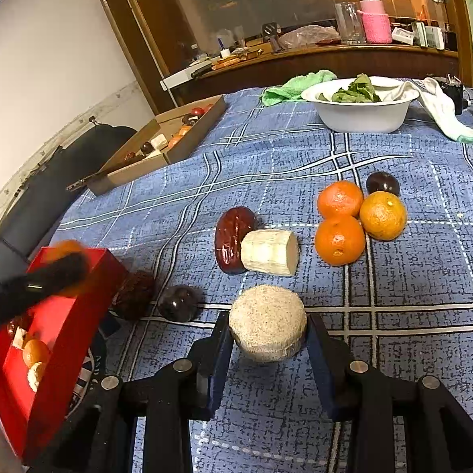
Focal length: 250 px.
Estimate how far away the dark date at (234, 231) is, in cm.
18.8
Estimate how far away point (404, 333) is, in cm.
11.5
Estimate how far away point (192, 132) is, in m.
0.36
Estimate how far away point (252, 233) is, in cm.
16.2
